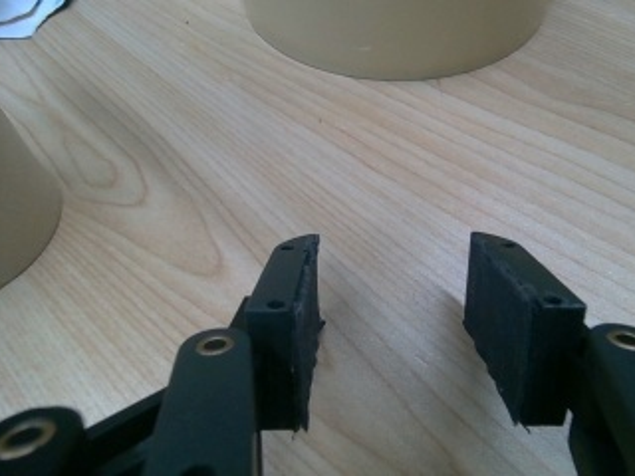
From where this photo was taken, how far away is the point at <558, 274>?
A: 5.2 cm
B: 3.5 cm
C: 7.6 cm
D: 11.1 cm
D: 11.1 cm
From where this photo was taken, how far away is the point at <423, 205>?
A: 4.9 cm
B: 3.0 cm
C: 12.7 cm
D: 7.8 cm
C: 12.7 cm
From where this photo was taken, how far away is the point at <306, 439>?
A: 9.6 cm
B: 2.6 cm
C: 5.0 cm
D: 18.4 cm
A: 9.6 cm
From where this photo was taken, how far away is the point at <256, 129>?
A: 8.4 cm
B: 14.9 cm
B: 14.9 cm
